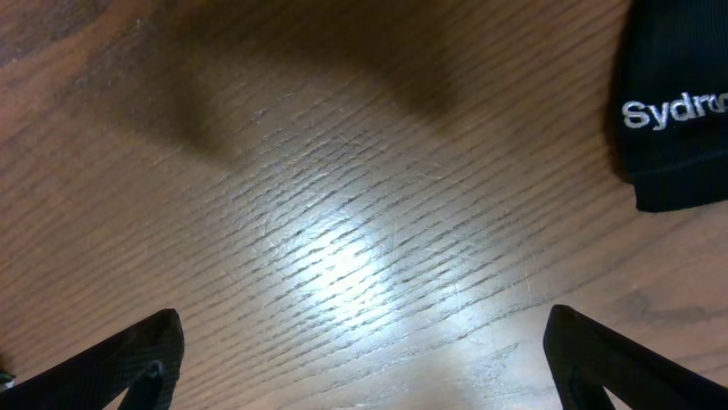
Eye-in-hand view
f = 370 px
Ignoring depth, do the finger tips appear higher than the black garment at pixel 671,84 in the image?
no
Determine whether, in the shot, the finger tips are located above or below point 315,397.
above
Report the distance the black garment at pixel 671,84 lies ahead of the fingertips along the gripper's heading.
about 0.051 m
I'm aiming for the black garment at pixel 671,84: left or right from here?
right
